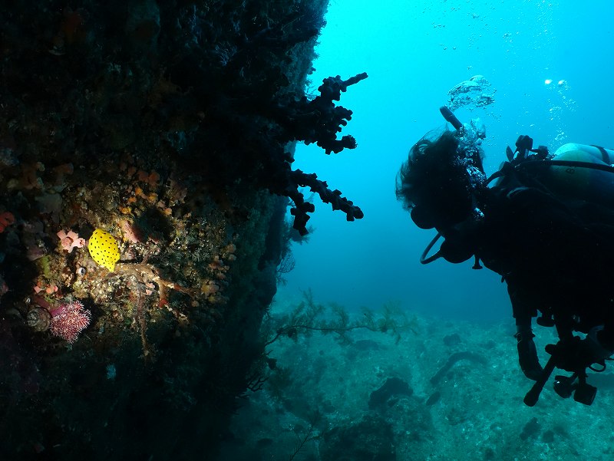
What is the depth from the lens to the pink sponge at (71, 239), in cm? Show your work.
Edges: (60, 241), (85, 241)
Physical size across the line of sight ≈ 15.8 cm
Size in pixels = 85 − 60 = 25 px
Focal length ≈ 320 px
Distance from the camera = focal length × physical size ÷ size in pixels = 320 × 15.8 ÷ 25 = 202.2 cm
